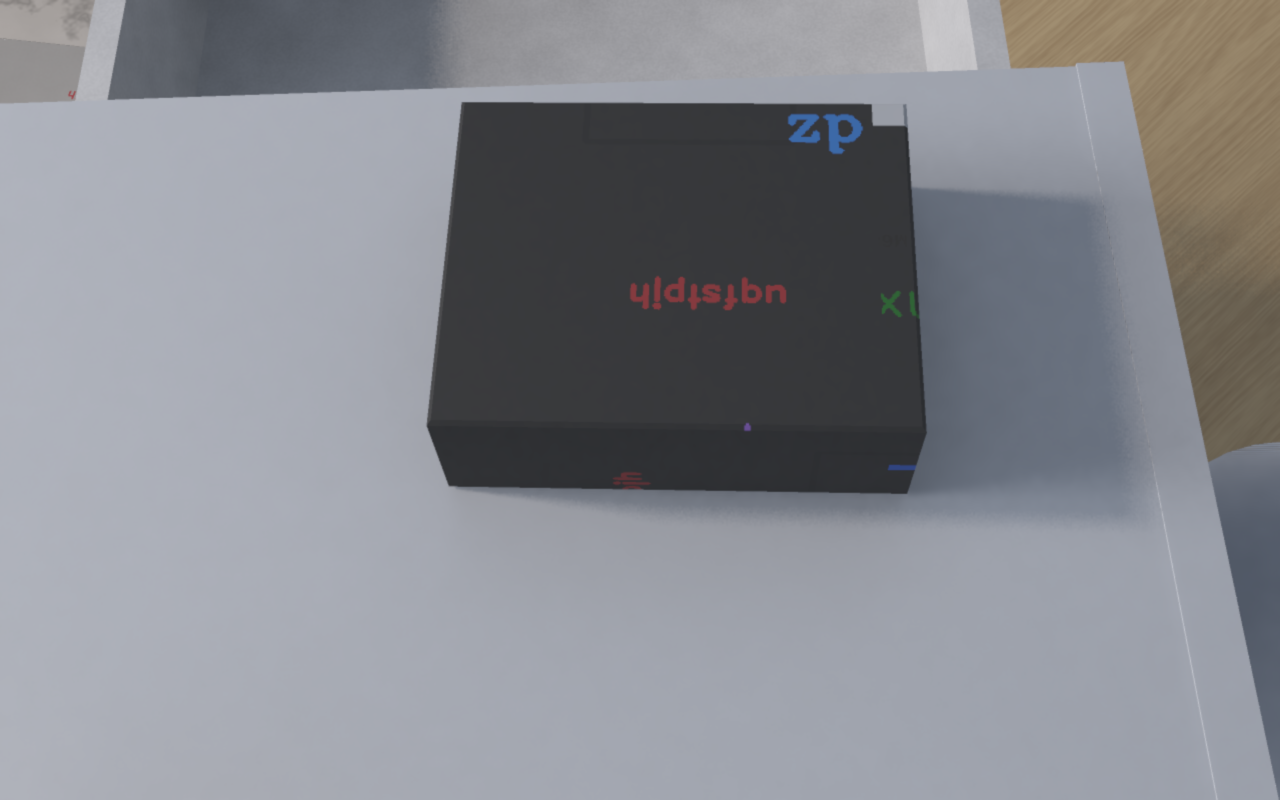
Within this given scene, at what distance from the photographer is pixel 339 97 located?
1.086 feet

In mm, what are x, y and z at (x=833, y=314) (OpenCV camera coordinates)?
(35, -16, 269)

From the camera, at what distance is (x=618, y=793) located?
259mm

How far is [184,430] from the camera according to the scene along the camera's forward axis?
0.965 ft

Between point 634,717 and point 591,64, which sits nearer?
point 634,717

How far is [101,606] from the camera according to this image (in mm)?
278

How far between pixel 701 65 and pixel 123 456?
0.21 meters

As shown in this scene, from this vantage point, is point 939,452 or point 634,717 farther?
point 939,452

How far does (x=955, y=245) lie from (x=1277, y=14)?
552 mm

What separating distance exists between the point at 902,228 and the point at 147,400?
15.3cm

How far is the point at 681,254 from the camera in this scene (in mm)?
276

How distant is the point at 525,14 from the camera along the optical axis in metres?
0.44

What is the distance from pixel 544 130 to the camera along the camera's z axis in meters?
0.29

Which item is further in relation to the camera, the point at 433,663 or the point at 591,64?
the point at 591,64

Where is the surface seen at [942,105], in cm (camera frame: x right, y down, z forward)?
(6.6, -6.5, 32.4)

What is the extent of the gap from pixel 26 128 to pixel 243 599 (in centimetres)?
12.7

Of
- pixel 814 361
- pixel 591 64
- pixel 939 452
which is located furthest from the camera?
pixel 591 64

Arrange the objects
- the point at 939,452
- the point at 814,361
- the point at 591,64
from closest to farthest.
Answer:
the point at 814,361 → the point at 939,452 → the point at 591,64

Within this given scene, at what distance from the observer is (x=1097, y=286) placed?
0.992 feet

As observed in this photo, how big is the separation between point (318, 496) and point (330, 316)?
0.04 metres

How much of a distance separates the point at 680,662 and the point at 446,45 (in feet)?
0.78

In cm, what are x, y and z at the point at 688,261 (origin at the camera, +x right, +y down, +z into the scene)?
(0.9, -2.6, 27.5)

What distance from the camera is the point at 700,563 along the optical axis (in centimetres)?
27.8
